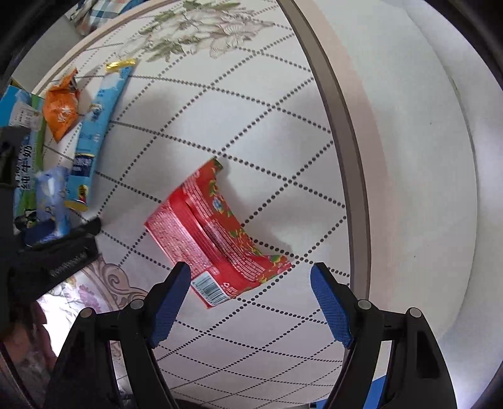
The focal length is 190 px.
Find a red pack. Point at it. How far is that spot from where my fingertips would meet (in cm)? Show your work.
Where the fingertips would meet: pixel (251, 266), depth ≈ 12.9 cm
Red pack: pixel (194, 226), depth ≈ 16.8 cm
Ahead = object depth − fingertip depth = 16.8 − 12.9 = 3.9 cm
Right of the fingertips ≈ -5.0 cm
Down from the fingertips ≈ -2.5 cm
Total distance = √(ahead² + right² + down²) = √(3.9² + (-5.0)² + (-2.5)²) = 6.8 cm
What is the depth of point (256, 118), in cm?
16.9
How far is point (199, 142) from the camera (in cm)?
17.3
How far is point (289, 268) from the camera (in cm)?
18.4
